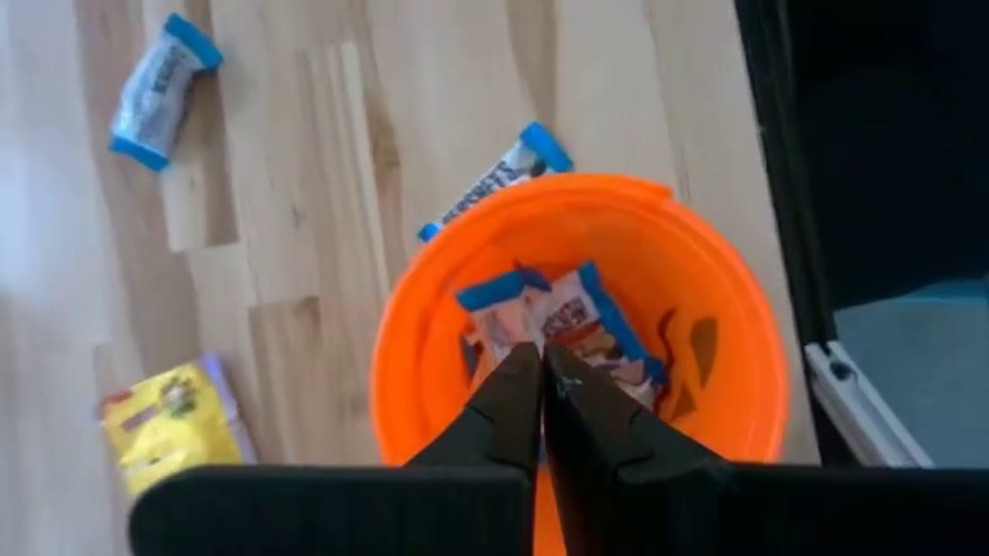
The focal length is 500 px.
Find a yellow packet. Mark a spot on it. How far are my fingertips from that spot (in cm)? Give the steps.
Where the fingertips would meet: at (544, 369), depth ≈ 11.0 cm
Yellow packet: at (170, 419), depth ≈ 28.9 cm
Forward = object depth − fingertip depth = 28.9 − 11.0 = 17.9 cm
Right of the fingertips ≈ -20.1 cm
Down from the fingertips ≈ 6.1 cm
Straight-line distance = √(forward² + right² + down²) = √(17.9² + (-20.1)² + 6.1²) = 27.6 cm
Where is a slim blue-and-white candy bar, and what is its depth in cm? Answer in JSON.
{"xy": [183, 53], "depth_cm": 29.2}
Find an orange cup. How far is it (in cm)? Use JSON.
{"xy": [567, 218], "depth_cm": 19.9}
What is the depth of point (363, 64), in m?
0.307
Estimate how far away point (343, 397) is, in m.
0.296
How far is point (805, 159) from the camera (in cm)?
29.3
